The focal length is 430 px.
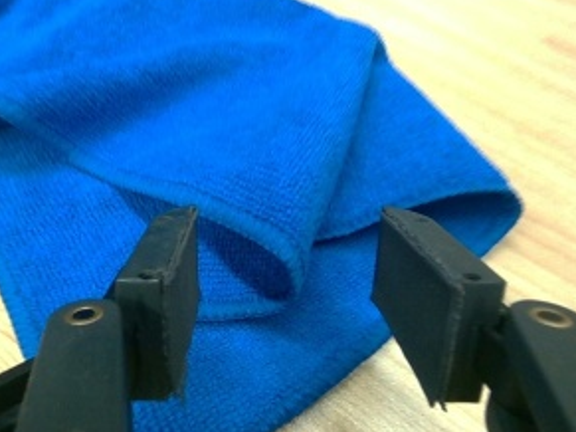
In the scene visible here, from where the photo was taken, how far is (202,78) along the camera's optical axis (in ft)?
0.561

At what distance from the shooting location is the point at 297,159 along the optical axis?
129mm

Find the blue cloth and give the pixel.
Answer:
(228, 113)

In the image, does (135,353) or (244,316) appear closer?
(135,353)

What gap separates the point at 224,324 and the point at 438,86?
0.140 meters

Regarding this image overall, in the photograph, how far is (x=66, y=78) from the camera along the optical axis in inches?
6.13

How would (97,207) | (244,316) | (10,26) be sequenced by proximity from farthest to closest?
(10,26) → (97,207) → (244,316)

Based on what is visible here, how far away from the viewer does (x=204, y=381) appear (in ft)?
0.332

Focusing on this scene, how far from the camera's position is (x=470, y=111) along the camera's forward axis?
184mm

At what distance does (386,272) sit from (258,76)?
0.363 feet

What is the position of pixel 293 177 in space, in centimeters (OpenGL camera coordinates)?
(0.1, 1.1, -12.0)

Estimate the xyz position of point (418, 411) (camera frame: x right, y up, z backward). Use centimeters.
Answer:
(3.5, -5.3, -12.1)

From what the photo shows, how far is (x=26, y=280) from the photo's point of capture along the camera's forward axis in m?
0.128

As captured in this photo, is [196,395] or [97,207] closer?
[196,395]

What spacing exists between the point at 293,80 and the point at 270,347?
0.105 meters

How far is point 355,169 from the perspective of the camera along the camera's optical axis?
15.2 centimetres

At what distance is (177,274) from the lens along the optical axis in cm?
7.3

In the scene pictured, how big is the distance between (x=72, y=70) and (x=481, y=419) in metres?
0.180
